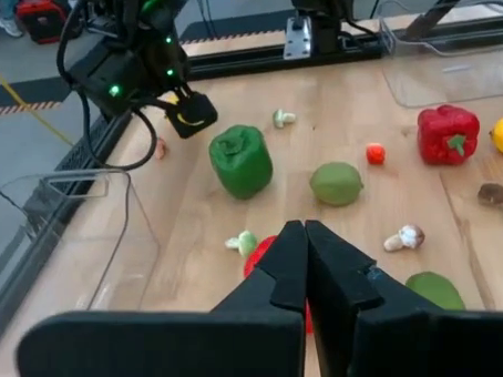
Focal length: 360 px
Which horizontal direction in the image must a gripper holding the green pepper at 242,160 go to deliver it to the red pepper at 447,133, left or right?
right
If I poke the right side of the red pepper at 447,133, as seen in the image, does it move closer to the green pepper at 242,160?
yes
